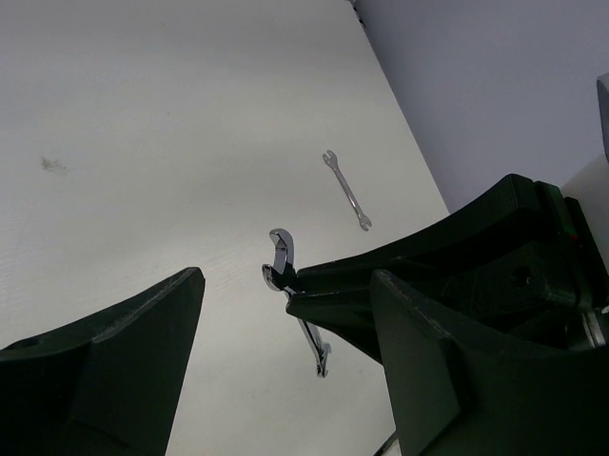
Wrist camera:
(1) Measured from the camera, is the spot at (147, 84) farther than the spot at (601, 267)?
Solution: Yes
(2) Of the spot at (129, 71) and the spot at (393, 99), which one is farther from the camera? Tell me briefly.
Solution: The spot at (393, 99), I'd say.
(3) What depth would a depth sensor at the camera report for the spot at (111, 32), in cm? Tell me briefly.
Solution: Roughly 42.0 cm from the viewpoint.
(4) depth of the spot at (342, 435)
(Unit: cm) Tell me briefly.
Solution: 43.9 cm or so.
